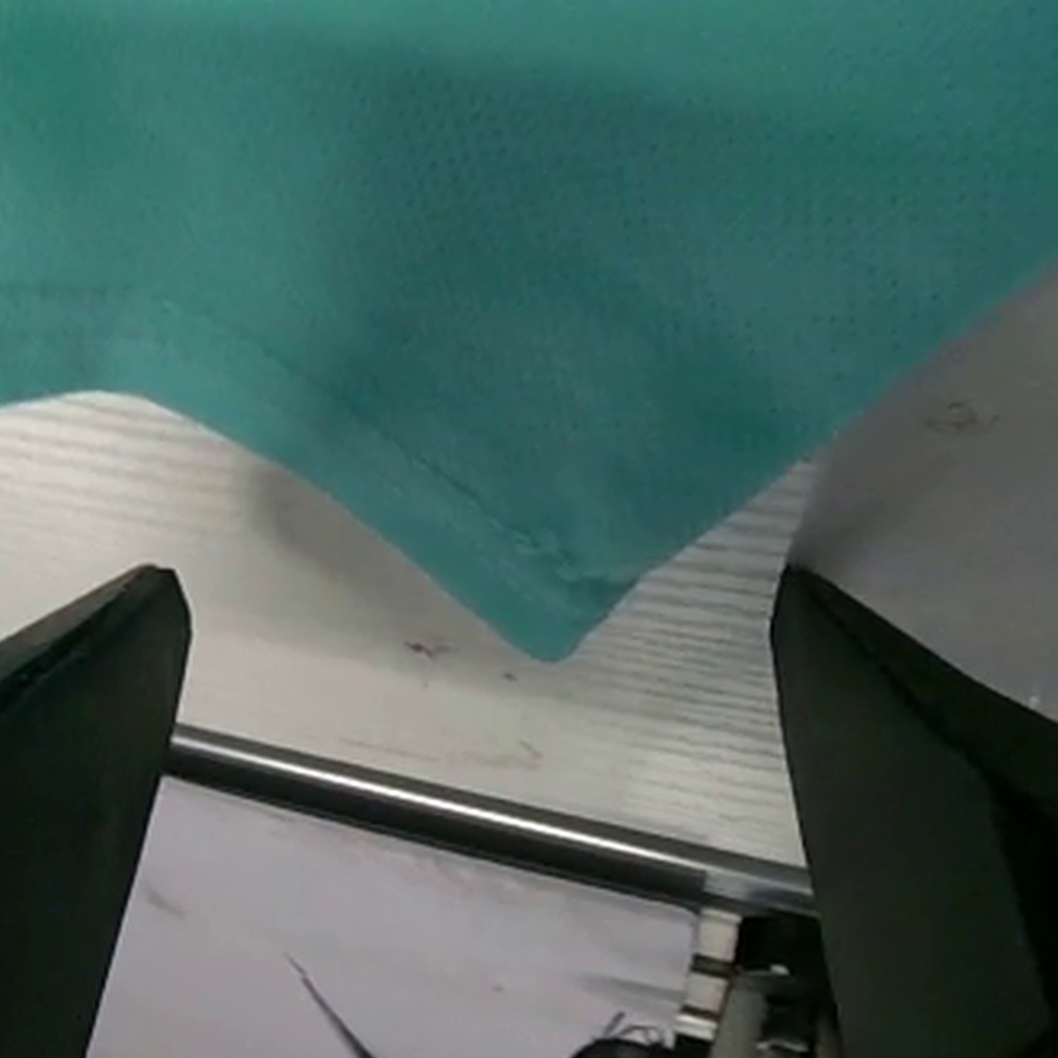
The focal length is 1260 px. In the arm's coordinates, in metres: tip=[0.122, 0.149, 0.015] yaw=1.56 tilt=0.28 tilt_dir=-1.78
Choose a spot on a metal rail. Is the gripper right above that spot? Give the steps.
Metal rail: pixel (436, 800)
Where the gripper would land: (486, 579)
Error right in the picture ≈ -0.013 m
Error up in the picture ≈ -0.076 m
Picture right, in the arm's axes = (cos(yaw), sin(yaw)) = (cos(1.56), sin(1.56)) = (0.011, 1.000)
Picture up, in the arm's axes = (-sin(yaw), cos(yaw)) = (-1.000, 0.011)
Move = error right × picture right + error up × picture up = -0.013 × (0.011, 1.000) + (-0.076) × (-1.000, 0.011) = (0.076, -0.014) m
New position = tip + move = (0.122, 0.149) + (0.076, -0.014) = (0.198, 0.135) m
Length of the move = √(0.076² + (-0.014)²) = 0.077 m
Lined up (within 0.02 m)? 0.077 ≥ 0.02, so no
